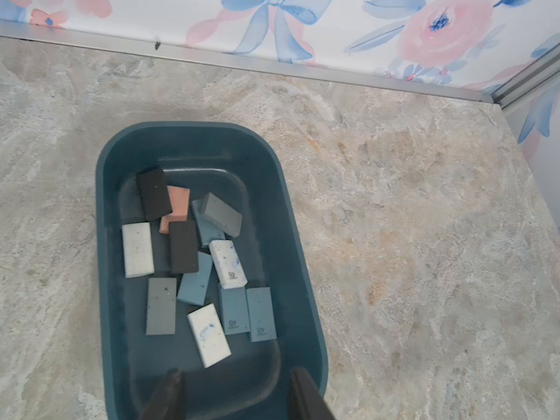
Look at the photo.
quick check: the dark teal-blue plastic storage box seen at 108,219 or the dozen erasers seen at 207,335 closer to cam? the dark teal-blue plastic storage box
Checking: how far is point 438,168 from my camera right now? 51.7 cm
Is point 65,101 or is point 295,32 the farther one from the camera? point 295,32
